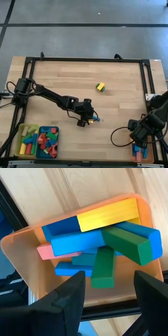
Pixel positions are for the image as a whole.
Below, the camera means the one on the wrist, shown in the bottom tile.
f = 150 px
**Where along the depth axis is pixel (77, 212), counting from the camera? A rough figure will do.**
0.18 m

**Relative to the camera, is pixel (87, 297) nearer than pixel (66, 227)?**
no

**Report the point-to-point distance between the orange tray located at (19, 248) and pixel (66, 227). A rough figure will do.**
0.08 m

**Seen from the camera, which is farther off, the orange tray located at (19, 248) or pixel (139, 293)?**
the orange tray located at (19, 248)

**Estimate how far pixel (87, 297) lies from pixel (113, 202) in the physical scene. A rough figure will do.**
0.15 m

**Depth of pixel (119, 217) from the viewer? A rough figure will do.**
0.17 m

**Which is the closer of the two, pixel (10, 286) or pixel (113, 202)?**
pixel (113, 202)

